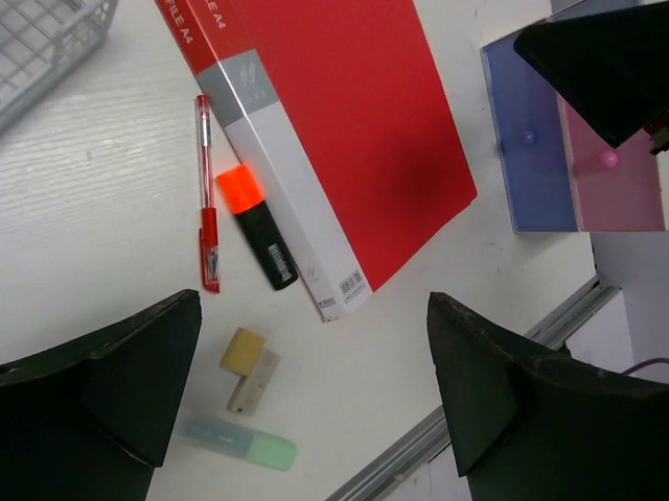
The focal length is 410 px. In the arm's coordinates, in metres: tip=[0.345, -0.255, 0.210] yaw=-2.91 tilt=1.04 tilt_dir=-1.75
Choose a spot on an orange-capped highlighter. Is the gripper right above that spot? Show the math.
Orange-capped highlighter: at (245, 198)
Going straight down, the gripper lands at: (180, 282)
Offset right in the picture ≈ 0.044 m
Offset up in the picture ≈ 0.064 m
Picture right, in the arm's axes = (cos(yaw), sin(yaw)) = (cos(-2.91), sin(-2.91)) = (-0.973, -0.230)
Picture up, in the arm's axes = (-sin(yaw), cos(yaw)) = (0.230, -0.973)
Move = offset right × picture right + offset up × picture up = 0.044 × (-0.973, -0.230) + 0.064 × (0.230, -0.973) = (-0.028, -0.072) m
Goal = tip + move = (0.345, -0.255) + (-0.028, -0.072) = (0.317, -0.327) m
Length of the move = √((-0.028)² + (-0.072)²) = 0.077 m
Lined up (within 0.02 m)? 0.077 ≥ 0.02, so no
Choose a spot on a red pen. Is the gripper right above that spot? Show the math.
Red pen: at (210, 229)
Going straight down, the gripper lands at: (180, 282)
Offset right in the picture ≈ 0.020 m
Offset up in the picture ≈ 0.040 m
Picture right, in the arm's axes = (cos(yaw), sin(yaw)) = (cos(-2.91), sin(-2.91)) = (-0.973, -0.230)
Picture up, in the arm's axes = (-sin(yaw), cos(yaw)) = (0.230, -0.973)
Move = offset right × picture right + offset up × picture up = 0.020 × (-0.973, -0.230) + 0.040 × (0.230, -0.973) = (-0.010, -0.044) m
Goal = tip + move = (0.345, -0.255) + (-0.010, -0.044) = (0.335, -0.299) m
Length of the move = √((-0.010)² + (-0.044)²) = 0.045 m
Lined up (within 0.02 m)? 0.045 ≥ 0.02, so no
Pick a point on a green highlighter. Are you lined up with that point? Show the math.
Green highlighter: at (210, 433)
Going straight down, the gripper lands at: (180, 282)
Offset right in the picture ≈ 0.023 m
Offset up in the picture ≈ -0.117 m
Picture right, in the arm's axes = (cos(yaw), sin(yaw)) = (cos(-2.91), sin(-2.91)) = (-0.973, -0.230)
Picture up, in the arm's axes = (-sin(yaw), cos(yaw)) = (0.230, -0.973)
Move = offset right × picture right + offset up × picture up = 0.023 × (-0.973, -0.230) + (-0.117) × (0.230, -0.973) = (-0.049, 0.109) m
Goal = tip + move = (0.345, -0.255) + (-0.049, 0.109) = (0.296, -0.146) m
Length of the move = √((-0.049)² + 0.109²) = 0.120 m
Lined up (within 0.02 m)? 0.120 ≥ 0.02, so no
